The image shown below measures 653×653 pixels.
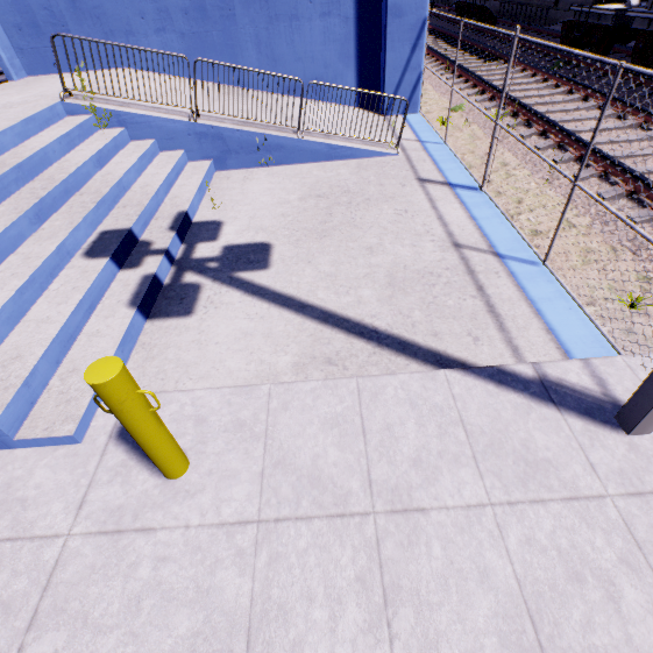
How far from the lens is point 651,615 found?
6.76 ft

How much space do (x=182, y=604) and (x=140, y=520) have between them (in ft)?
2.24

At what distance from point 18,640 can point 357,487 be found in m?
2.27

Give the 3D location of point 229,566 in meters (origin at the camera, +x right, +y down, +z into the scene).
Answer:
(-0.63, 1.58, 2.40)

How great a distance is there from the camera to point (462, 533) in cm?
245

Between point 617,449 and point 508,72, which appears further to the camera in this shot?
point 508,72

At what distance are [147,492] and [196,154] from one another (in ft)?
23.2

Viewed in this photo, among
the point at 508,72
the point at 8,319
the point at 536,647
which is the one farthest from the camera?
the point at 508,72

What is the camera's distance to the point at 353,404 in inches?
129

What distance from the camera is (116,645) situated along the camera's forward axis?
2.14 metres

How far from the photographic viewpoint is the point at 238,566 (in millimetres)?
2402

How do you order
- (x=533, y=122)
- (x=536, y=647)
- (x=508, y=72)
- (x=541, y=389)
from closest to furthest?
(x=536, y=647), (x=541, y=389), (x=508, y=72), (x=533, y=122)

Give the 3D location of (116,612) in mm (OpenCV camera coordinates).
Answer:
(-1298, 1778, 2260)

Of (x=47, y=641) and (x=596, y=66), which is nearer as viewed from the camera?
(x=47, y=641)

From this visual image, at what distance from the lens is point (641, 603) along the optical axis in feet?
6.90

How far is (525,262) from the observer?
15.8 ft

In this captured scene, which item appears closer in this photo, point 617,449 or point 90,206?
point 617,449

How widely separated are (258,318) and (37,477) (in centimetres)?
247

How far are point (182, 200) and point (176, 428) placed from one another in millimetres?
4600

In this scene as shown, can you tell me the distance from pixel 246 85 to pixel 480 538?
1130cm

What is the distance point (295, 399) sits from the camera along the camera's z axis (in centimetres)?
336

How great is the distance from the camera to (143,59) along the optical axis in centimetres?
960

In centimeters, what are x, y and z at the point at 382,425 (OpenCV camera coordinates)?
(47, 84, 310)
